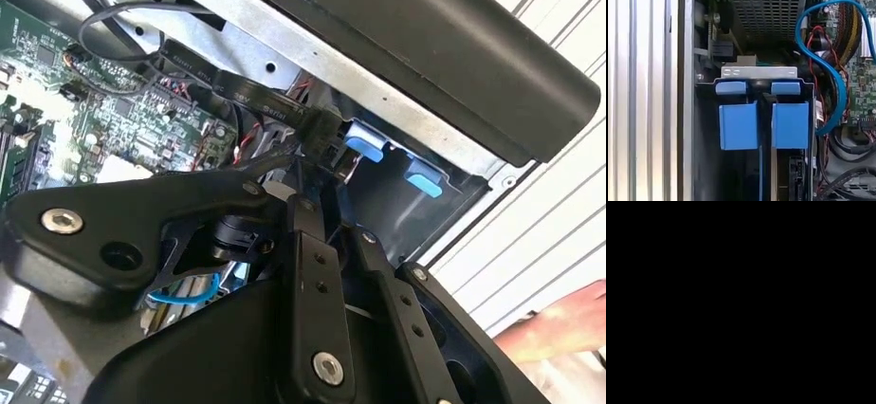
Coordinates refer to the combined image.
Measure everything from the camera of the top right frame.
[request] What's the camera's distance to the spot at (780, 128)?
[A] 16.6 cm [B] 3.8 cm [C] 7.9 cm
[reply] [A]
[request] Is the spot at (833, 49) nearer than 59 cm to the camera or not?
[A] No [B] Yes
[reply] [B]
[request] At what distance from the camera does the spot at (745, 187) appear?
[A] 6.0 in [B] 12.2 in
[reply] [B]
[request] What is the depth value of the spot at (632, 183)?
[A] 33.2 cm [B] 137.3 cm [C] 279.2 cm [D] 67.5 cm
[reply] [A]
